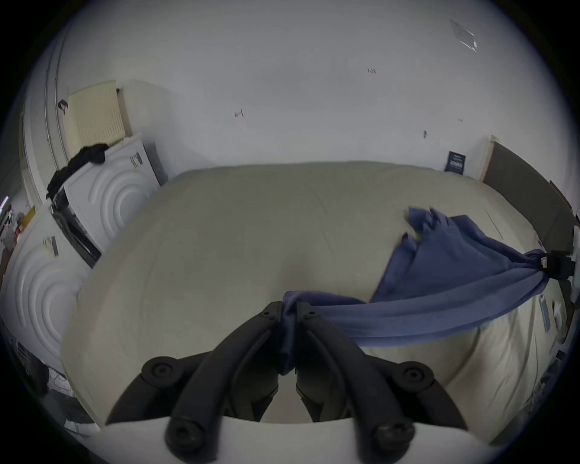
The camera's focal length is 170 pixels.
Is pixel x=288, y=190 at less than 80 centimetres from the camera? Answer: Yes
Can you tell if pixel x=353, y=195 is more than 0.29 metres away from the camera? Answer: Yes
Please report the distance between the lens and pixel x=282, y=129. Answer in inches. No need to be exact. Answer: Around 29 inches
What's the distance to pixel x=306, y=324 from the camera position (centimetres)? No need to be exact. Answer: Around 8 centimetres
